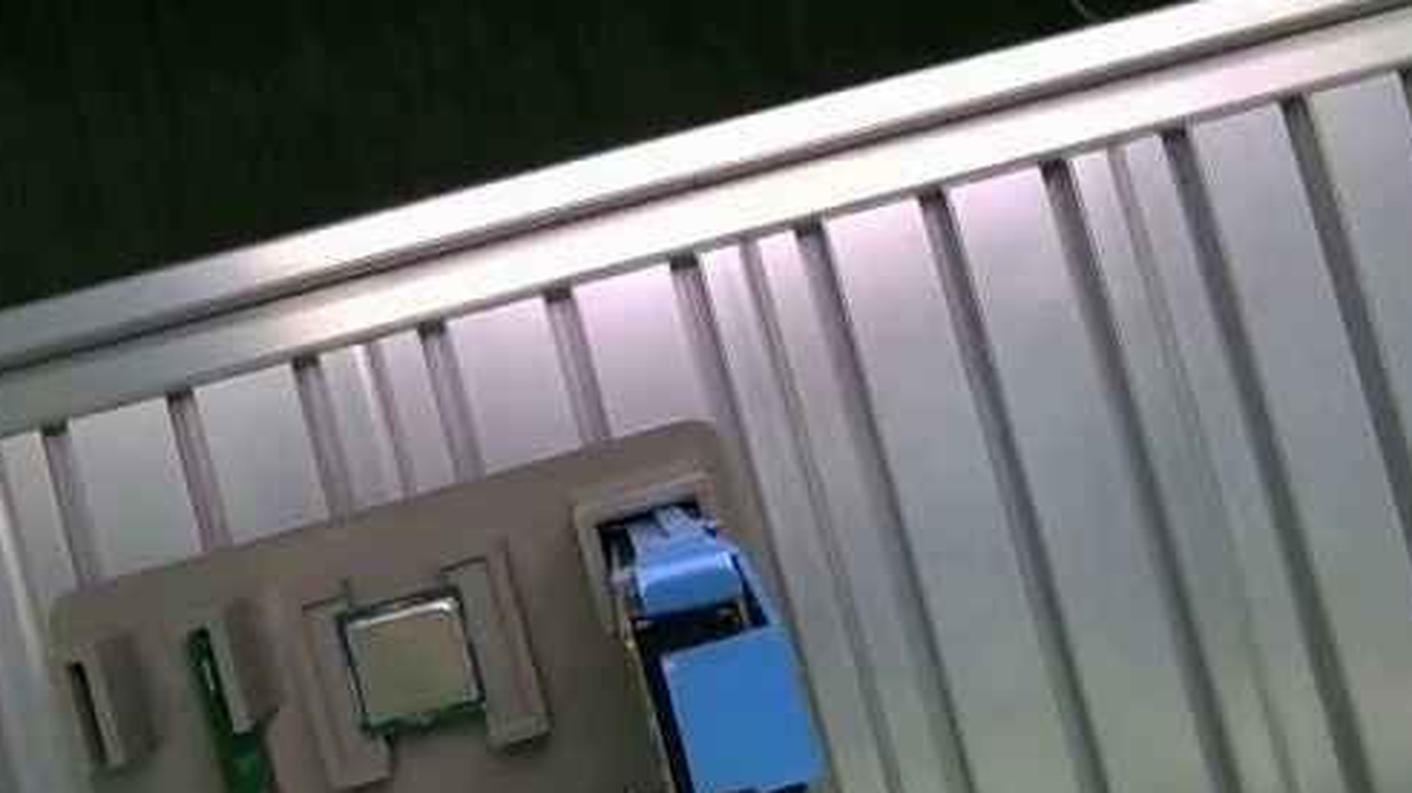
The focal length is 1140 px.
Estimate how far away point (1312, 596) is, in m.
0.347
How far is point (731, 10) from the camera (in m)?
1.153
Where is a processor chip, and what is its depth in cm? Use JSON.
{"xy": [409, 647], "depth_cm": 32.2}
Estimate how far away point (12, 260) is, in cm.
113.3
